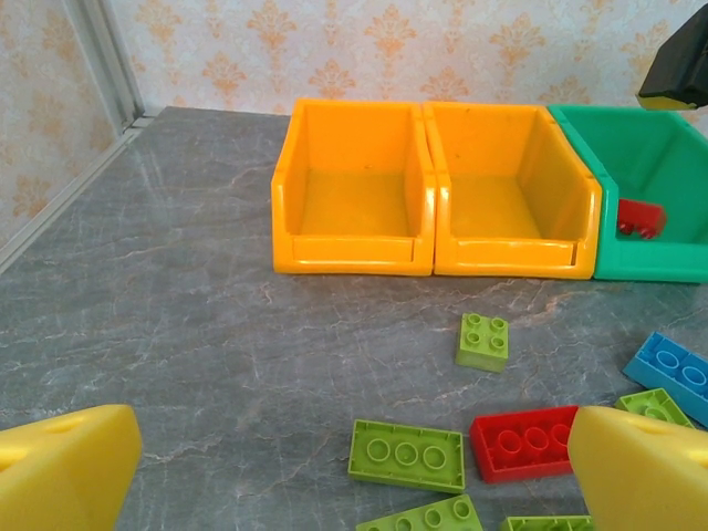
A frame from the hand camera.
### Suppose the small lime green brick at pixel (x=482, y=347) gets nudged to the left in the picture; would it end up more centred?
Yes.

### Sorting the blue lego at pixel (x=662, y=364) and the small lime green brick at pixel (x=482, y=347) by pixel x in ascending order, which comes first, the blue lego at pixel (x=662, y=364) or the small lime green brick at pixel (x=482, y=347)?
The small lime green brick.

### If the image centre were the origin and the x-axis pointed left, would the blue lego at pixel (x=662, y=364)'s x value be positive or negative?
Negative.

